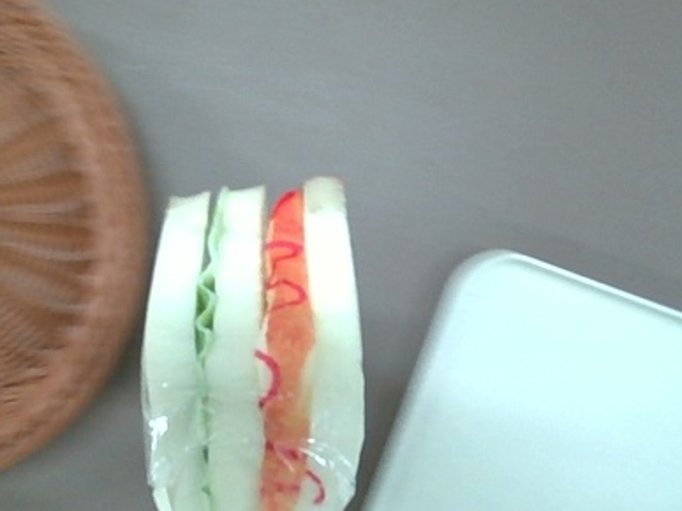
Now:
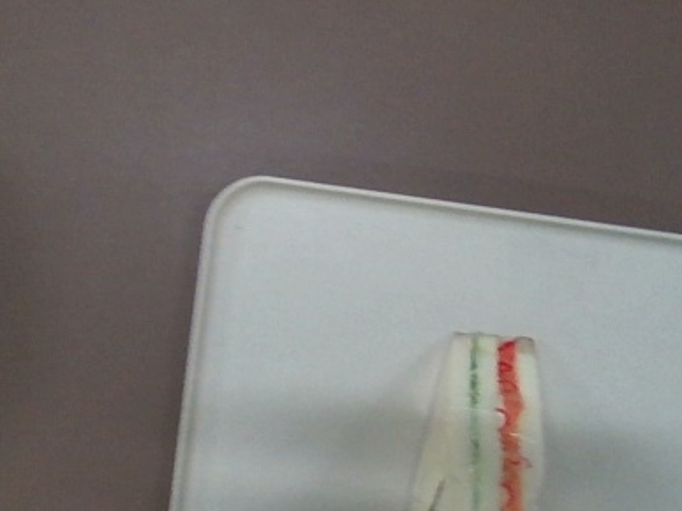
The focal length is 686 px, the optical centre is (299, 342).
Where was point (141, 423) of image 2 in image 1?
hidden
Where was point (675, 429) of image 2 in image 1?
out of view
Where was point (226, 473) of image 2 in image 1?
out of view
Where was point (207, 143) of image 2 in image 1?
[463, 207]
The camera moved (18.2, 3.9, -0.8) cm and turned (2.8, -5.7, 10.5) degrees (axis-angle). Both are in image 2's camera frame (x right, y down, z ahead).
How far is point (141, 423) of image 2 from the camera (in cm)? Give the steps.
Same point in image 1: hidden, so can't triangulate
Estimated depth ~ 43.6 cm
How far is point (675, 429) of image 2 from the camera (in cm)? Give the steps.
Same point in image 1: out of view, so can't triangulate
Estimated depth ~ 41.2 cm
